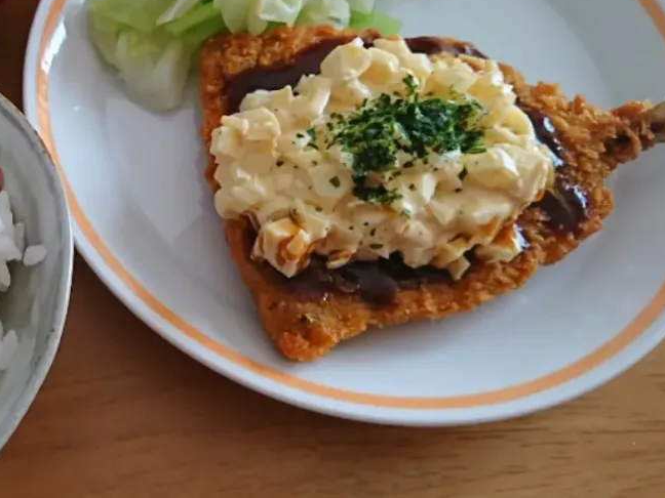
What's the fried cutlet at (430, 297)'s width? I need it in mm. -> Approximately 86 millimetres.
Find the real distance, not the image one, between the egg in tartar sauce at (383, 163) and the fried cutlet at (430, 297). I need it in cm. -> They're about 4.2 centimetres apart.
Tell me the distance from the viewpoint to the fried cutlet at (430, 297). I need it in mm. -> The depth is 388 millimetres.
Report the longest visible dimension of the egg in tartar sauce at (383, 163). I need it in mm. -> It's 99 millimetres long.
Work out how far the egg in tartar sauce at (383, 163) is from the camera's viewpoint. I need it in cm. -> Looks like 38.6 centimetres.
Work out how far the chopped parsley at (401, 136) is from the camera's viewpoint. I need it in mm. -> The chopped parsley at (401, 136) sits about 391 millimetres away.
